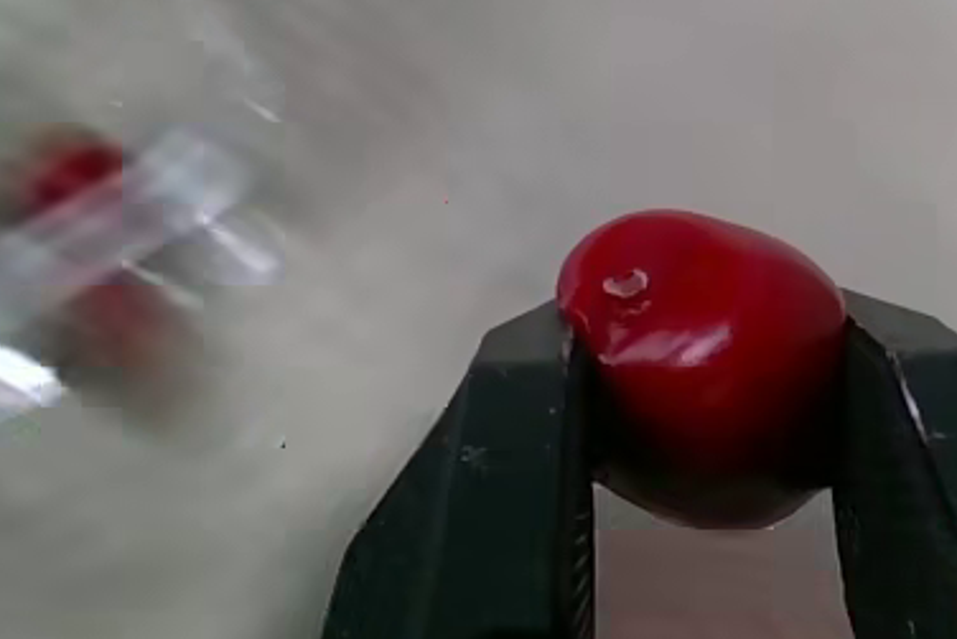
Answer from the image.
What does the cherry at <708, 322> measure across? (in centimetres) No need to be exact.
2 cm
